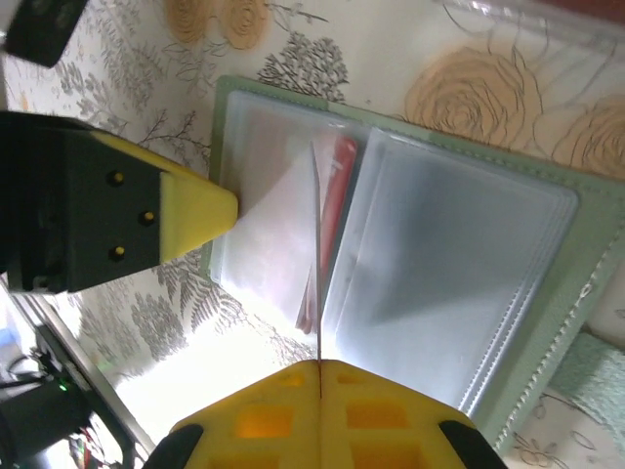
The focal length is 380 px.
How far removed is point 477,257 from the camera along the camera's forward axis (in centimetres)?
11.5

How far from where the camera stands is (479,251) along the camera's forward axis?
11.4cm

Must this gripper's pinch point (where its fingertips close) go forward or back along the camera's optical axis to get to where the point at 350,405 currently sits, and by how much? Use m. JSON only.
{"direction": "back", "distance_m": 0.023}

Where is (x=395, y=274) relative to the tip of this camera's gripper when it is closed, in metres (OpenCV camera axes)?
(0.027, -0.022, 0.040)

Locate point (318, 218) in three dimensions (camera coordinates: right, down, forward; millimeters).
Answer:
(1, -6, 148)

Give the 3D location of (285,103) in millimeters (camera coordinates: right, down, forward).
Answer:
(-12, -53, 153)

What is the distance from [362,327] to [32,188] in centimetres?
12.9

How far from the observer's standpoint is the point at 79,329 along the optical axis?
14.63 inches

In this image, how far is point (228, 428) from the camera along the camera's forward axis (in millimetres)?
63

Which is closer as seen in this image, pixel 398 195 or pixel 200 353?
pixel 398 195

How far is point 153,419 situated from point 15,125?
0.259m

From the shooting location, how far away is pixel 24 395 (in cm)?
36.1

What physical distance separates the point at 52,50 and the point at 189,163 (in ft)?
0.248

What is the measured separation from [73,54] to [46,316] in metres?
0.308

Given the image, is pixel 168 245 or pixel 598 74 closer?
pixel 598 74

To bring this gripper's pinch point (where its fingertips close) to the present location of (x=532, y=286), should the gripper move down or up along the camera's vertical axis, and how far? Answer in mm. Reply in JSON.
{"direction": "up", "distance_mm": 21}

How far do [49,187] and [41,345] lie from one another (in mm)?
400

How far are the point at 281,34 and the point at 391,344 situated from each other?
0.128m

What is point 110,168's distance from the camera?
0.134 m

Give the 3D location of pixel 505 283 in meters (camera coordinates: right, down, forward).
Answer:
(0.056, 0.015, 0.111)

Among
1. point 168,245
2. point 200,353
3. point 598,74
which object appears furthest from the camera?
point 200,353

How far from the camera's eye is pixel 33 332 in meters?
0.466

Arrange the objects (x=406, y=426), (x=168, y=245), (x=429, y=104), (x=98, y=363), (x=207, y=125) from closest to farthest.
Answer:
(x=406, y=426), (x=429, y=104), (x=168, y=245), (x=207, y=125), (x=98, y=363)

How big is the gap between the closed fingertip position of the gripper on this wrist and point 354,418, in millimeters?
24

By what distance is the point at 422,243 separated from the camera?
0.125 meters

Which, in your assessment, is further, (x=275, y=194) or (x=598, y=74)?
(x=275, y=194)

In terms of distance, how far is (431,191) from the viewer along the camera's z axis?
0.120 m
